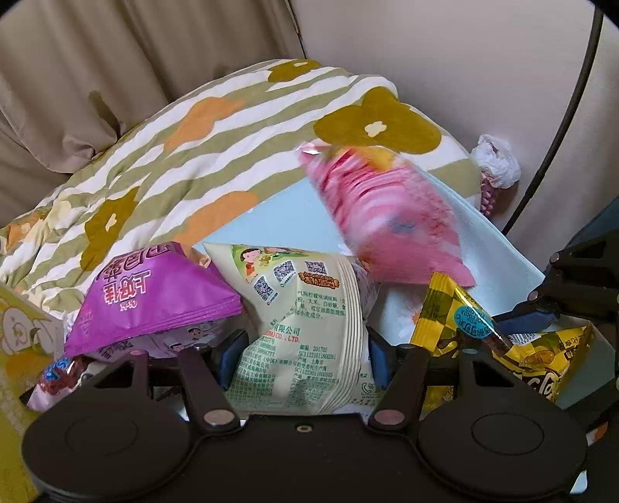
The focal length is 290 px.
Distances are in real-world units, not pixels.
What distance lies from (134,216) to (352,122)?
54.4 centimetres

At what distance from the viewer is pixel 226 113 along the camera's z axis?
2.392 feet

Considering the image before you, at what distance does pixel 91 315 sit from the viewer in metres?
0.138

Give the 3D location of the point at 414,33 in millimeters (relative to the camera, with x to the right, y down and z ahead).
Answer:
(312, -669, 565)

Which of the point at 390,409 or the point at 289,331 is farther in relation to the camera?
the point at 289,331

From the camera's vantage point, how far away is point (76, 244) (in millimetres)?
630

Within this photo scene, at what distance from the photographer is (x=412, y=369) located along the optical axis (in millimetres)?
86

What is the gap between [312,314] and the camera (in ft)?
0.381

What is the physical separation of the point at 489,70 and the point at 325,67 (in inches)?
20.66

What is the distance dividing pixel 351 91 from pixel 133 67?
0.889 meters

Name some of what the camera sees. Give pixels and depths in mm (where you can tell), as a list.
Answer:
- purple bag (155, 298): 137 mm
- pink bag (391, 217)
- pale green snack bag (302, 329): 113 mm

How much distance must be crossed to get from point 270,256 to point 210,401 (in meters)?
0.078

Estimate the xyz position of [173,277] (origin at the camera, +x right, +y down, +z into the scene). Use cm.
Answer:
(-6.9, 0.4, 14.1)

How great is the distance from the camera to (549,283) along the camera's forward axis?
11.6 cm

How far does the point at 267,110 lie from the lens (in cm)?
70.1

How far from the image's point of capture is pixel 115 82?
2.520ft

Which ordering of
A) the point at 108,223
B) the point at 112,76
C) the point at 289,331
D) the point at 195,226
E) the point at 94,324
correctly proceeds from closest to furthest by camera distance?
the point at 289,331 < the point at 94,324 < the point at 195,226 < the point at 108,223 < the point at 112,76

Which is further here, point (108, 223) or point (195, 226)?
point (108, 223)
